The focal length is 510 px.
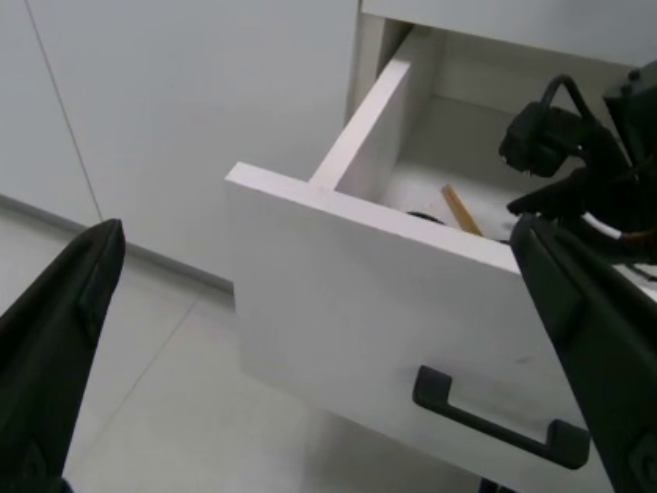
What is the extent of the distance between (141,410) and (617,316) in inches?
27.71

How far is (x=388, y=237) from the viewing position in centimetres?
26.6

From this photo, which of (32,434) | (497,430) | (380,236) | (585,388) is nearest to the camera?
(32,434)

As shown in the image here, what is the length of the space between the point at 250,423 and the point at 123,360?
0.217m

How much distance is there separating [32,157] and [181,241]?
0.259 meters

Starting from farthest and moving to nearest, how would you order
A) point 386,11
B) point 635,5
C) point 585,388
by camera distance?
point 386,11, point 635,5, point 585,388

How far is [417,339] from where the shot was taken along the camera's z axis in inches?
12.37

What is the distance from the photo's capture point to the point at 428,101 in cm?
64.6

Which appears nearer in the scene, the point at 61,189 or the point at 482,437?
the point at 482,437

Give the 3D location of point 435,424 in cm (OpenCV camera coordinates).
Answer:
(7.6, 12.8, 36.9)

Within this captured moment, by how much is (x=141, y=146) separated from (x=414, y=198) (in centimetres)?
34.2

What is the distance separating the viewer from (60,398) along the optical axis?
0.282ft

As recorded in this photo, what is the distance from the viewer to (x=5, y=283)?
2.644 feet

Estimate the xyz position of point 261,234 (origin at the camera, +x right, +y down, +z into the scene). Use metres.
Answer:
(-0.040, -0.007, 0.301)

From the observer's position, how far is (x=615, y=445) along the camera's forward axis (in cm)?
9.5

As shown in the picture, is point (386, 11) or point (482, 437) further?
point (386, 11)

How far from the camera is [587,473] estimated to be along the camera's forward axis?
333 mm

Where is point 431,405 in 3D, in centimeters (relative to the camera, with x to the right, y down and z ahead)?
(6.3, 9.9, 31.8)

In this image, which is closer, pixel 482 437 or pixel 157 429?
pixel 482 437

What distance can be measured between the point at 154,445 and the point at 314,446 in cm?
21.6

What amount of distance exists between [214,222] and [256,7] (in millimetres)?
289

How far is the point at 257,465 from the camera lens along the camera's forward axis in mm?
655

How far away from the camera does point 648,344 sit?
0.094m
